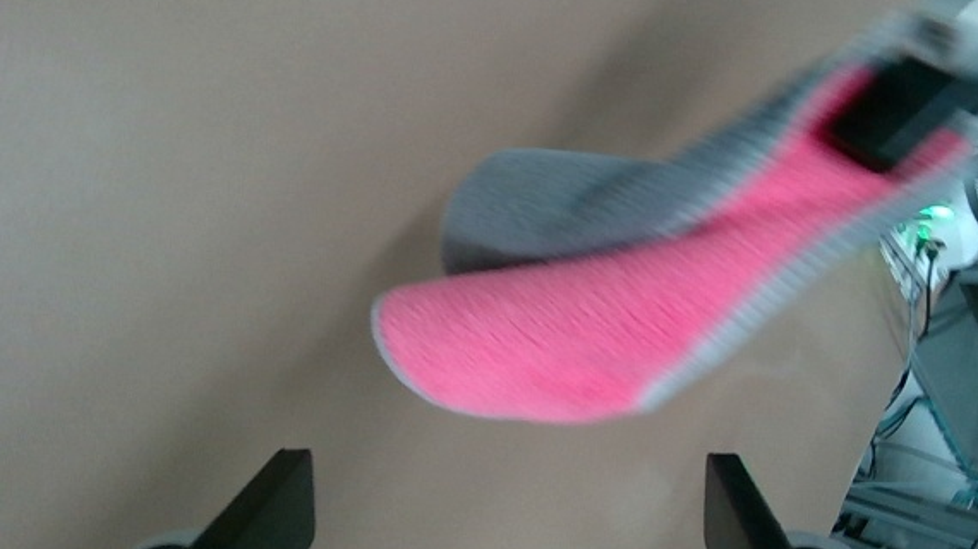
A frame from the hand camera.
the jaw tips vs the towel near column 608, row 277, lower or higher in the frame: lower
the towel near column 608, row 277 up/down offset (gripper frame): 30 millimeters up
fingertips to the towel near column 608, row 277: 103 millimeters
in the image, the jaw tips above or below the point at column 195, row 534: above
